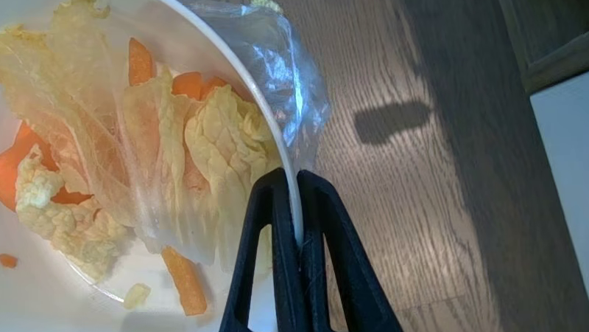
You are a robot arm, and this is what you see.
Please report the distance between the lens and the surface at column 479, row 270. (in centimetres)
52.1 cm

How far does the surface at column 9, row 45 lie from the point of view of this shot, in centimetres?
12.7 cm

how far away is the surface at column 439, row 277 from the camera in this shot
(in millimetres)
522 mm

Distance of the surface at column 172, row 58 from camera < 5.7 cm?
No

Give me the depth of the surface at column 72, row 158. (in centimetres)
13.7 cm

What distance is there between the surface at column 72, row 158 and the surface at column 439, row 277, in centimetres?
46.2 cm

